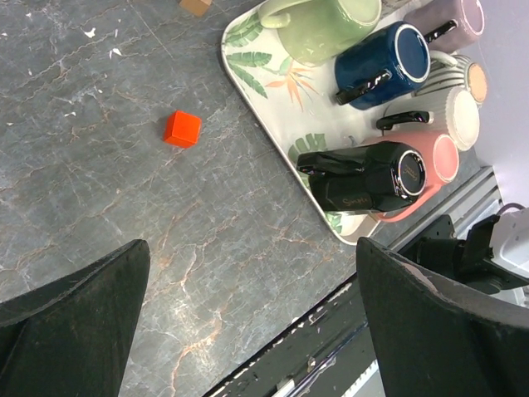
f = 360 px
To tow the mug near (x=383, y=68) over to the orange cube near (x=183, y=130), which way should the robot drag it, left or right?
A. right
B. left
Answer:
B.
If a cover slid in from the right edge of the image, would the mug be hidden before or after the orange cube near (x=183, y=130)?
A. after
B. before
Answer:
B.
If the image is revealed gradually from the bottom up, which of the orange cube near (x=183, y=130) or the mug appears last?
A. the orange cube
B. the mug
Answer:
B.
